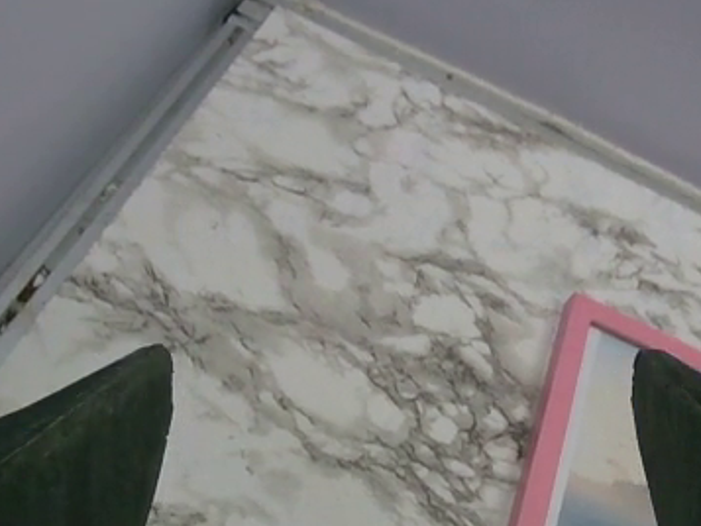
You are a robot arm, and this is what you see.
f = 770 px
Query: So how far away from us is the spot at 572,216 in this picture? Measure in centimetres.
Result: About 71.8 centimetres.
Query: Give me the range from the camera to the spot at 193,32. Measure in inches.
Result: Around 29.8 inches.
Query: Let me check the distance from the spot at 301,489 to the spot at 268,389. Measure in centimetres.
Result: Close to 7.6 centimetres.
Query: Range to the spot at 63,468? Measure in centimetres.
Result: The spot at 63,468 sits about 11.0 centimetres away.
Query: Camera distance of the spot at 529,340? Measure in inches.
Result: The spot at 529,340 sits about 24.9 inches away.
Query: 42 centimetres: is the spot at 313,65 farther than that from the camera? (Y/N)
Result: Y
